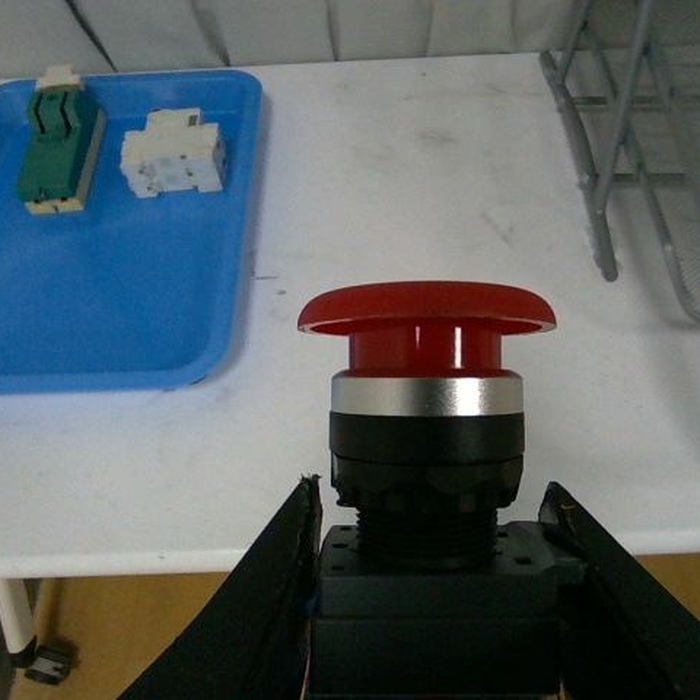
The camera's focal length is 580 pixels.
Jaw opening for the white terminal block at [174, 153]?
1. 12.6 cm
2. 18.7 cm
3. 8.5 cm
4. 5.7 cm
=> 3
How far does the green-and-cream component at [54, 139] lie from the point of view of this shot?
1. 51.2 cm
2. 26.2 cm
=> 1
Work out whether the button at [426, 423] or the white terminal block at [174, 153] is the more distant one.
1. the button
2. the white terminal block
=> 2
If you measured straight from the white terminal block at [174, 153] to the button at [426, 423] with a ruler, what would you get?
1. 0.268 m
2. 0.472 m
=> 2
